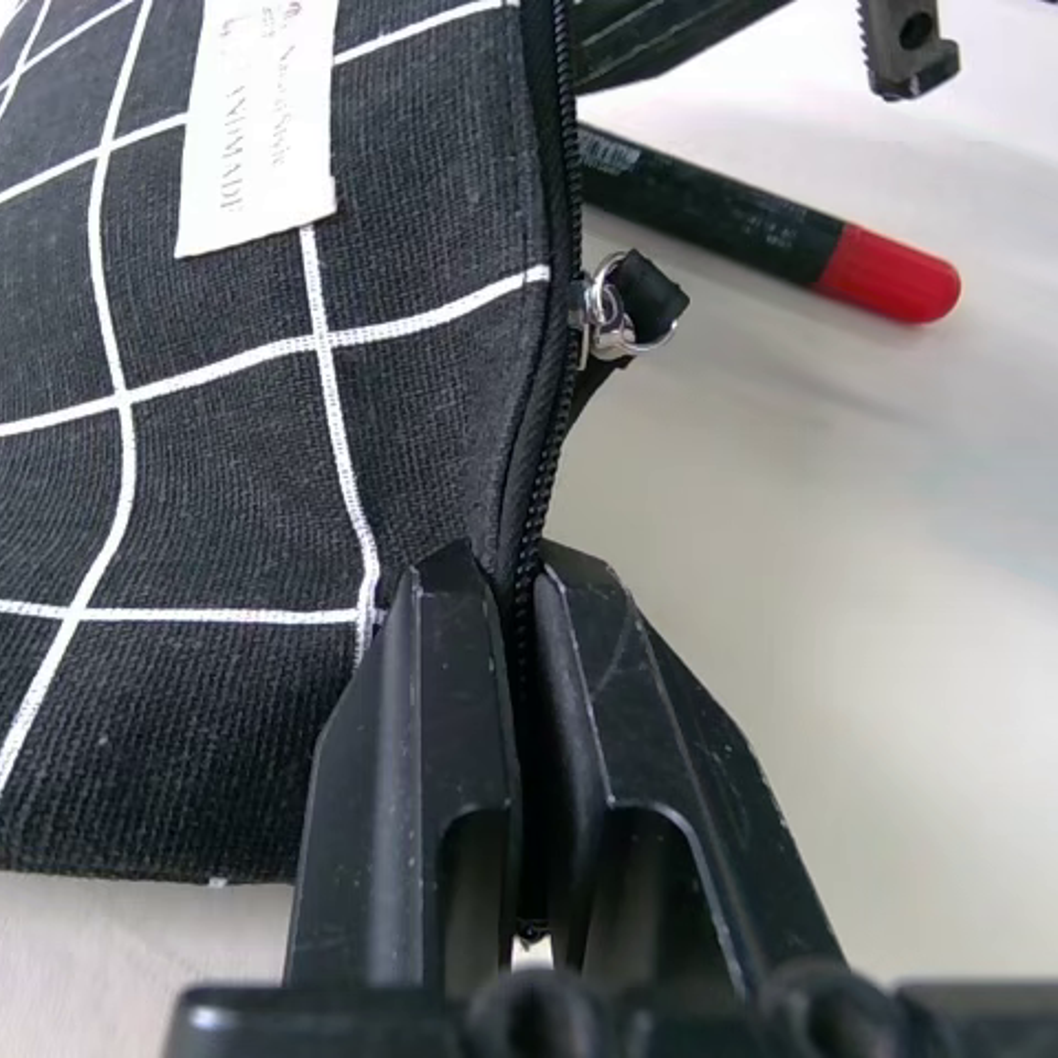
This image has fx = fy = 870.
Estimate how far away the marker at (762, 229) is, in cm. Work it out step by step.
Physical span ≈ 1.9 cm
Opposite edges: (749, 266), (776, 196)
Span in pixels = √((776 − 749)² + (266 − 196)²) = 75 px
Distance from the camera = focal length × physical span / span in pixels = 870 × 1.9 / 75 = 22.0 cm
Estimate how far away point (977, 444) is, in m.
0.19
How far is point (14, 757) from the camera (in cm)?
9.8
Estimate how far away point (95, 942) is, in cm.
10.6
